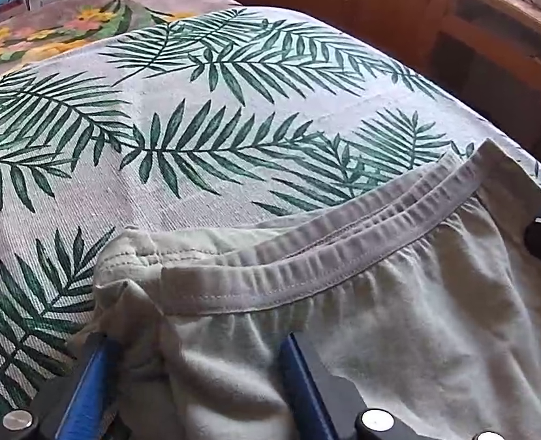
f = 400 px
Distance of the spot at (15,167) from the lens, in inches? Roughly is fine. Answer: The depth is 7in.
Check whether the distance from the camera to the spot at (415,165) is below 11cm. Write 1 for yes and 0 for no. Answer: 0
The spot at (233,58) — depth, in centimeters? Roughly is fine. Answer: Maybe 26cm.
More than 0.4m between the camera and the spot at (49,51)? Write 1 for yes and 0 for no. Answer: 1
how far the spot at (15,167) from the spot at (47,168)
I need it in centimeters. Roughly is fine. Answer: Around 2cm.
